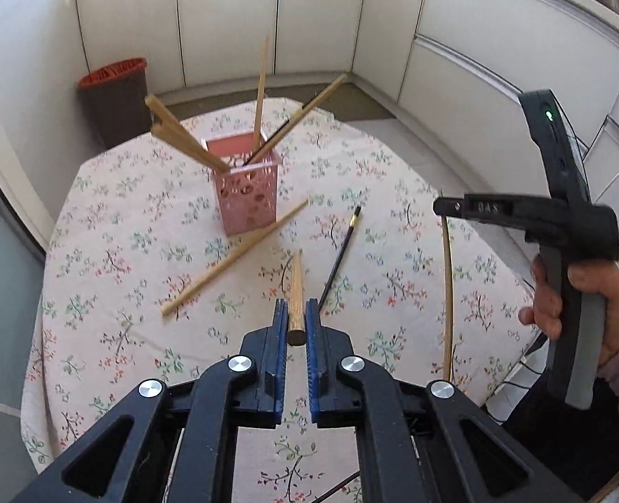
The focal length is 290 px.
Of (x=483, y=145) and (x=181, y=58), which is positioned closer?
(x=483, y=145)

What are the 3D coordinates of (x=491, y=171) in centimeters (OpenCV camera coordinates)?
(57.6, -24.2, 75.1)

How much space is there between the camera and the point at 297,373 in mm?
262

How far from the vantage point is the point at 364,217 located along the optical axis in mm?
390

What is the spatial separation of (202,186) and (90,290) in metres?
0.220

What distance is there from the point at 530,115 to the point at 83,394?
0.466 metres

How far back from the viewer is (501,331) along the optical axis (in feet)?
0.984

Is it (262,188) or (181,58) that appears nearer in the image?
(262,188)

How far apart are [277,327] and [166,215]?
325mm

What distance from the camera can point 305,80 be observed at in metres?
1.217

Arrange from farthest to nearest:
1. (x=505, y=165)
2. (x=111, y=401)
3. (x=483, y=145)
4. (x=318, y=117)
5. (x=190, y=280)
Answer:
(x=483, y=145), (x=505, y=165), (x=318, y=117), (x=190, y=280), (x=111, y=401)

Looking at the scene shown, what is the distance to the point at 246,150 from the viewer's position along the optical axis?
33.3 centimetres

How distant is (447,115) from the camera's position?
83.7cm

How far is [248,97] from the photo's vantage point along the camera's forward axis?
1.113 m

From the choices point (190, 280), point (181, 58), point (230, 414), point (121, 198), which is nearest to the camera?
point (230, 414)

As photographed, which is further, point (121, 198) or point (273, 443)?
point (121, 198)

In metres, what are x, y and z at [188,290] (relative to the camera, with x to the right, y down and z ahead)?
(-0.133, 0.044, 0.295)

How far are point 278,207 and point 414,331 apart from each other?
23.5 cm

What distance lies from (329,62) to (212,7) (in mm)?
620

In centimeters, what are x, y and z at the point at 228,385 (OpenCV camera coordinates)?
(-2.1, 3.6, 6.9)

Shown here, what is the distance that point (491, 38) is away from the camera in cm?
52.9

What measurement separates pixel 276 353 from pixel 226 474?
0.148 feet

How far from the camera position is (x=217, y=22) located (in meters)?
0.817
